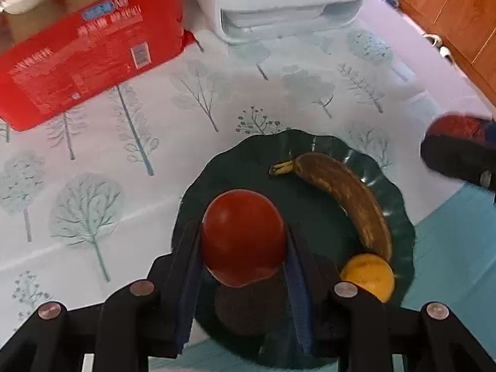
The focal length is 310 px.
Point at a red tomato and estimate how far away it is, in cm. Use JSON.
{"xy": [241, 226], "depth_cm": 10.5}
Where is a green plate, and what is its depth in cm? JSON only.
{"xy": [241, 167], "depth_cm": 32.4}
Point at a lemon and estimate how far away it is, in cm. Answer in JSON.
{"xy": [370, 272], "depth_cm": 23.5}
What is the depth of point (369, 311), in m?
0.067
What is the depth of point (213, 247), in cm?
10.6
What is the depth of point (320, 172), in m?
0.305
